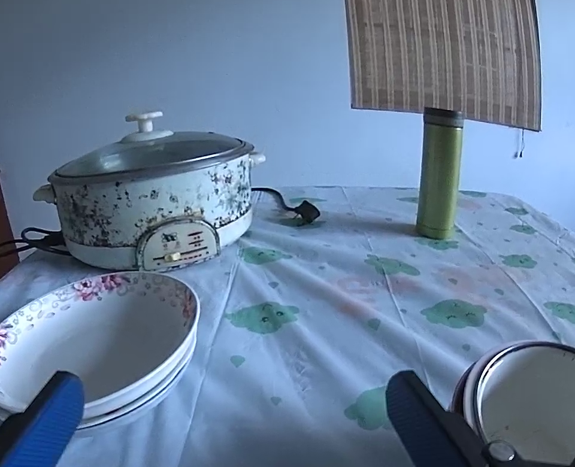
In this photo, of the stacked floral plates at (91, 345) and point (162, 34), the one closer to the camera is the stacked floral plates at (91, 345).
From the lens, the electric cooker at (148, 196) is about 36.6 centimetres away.
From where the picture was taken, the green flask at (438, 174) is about 48.7 centimetres away.
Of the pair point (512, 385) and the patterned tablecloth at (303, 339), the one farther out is the patterned tablecloth at (303, 339).
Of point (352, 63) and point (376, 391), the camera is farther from point (352, 63).
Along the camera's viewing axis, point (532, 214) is 65.6 centimetres out.
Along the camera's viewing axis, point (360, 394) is 23.6 centimetres out.
